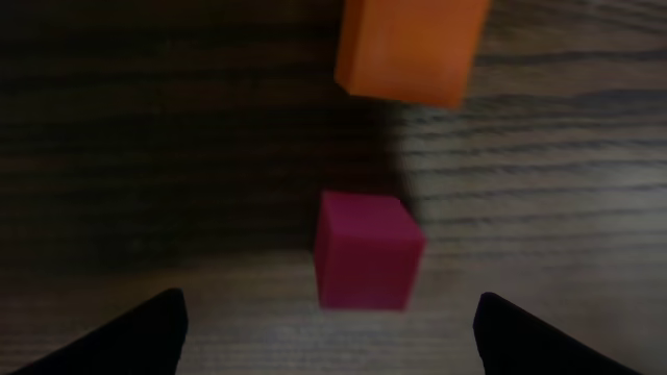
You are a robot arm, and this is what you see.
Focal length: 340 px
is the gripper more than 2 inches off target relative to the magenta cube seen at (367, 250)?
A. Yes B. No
B

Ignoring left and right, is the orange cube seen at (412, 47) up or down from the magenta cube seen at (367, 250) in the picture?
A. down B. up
B

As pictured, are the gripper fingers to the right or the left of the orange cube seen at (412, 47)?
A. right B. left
B

